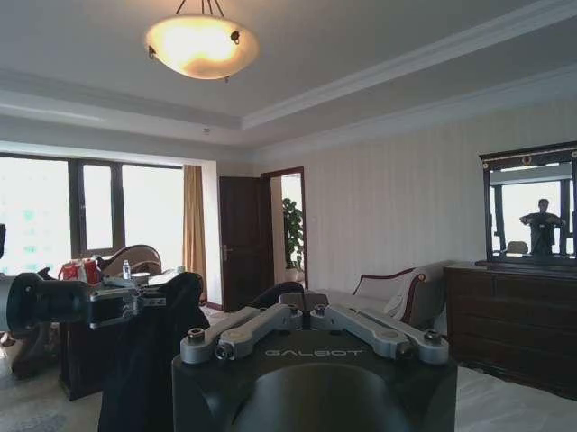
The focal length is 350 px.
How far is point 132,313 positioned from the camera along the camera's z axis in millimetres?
417

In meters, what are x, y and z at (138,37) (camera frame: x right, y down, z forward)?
(-0.927, -1.163, 2.224)

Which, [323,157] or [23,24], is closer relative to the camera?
[23,24]

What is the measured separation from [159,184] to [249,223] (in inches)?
60.70

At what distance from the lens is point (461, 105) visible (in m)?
3.432

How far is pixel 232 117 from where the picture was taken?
4.220m

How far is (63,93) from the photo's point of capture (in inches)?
115.88

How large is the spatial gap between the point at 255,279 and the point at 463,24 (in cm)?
416.2

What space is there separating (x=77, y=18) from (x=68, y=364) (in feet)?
8.166

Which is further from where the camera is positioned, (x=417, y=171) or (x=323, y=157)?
(x=323, y=157)

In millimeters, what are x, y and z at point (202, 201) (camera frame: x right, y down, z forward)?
(-1290, -292, 5574)

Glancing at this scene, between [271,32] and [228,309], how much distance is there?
384.2cm

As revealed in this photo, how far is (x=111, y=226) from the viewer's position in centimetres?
494.9

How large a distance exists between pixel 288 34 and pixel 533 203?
245.5 cm

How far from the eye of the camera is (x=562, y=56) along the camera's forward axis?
8.539 ft

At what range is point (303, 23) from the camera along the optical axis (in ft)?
7.166

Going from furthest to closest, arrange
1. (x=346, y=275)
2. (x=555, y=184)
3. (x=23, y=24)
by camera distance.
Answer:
1. (x=346, y=275)
2. (x=555, y=184)
3. (x=23, y=24)

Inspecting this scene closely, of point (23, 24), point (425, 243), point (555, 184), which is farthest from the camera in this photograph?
point (425, 243)

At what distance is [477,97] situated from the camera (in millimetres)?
3321

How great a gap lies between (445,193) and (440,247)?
0.547 metres

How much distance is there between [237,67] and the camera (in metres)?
1.843

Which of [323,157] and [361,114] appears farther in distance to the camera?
[323,157]

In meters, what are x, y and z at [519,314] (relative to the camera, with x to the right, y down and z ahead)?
(1.820, 0.735, 2.705)
